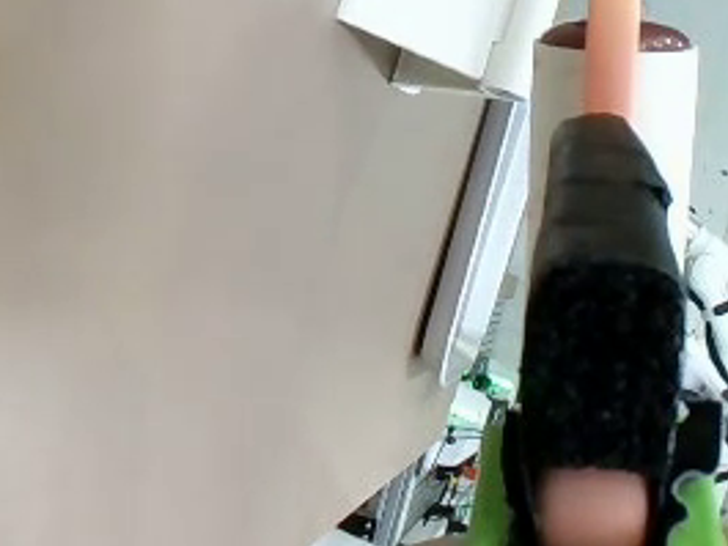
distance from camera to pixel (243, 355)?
~48.5 centimetres
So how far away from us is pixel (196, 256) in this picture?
~39.2 centimetres
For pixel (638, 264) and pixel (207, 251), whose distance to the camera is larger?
pixel (207, 251)
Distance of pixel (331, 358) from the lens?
~65.0 centimetres
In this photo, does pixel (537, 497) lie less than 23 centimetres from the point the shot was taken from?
yes
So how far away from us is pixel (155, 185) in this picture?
~34.2 centimetres
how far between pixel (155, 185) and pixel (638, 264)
~25.7 centimetres
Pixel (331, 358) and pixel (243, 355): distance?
~17.0 centimetres
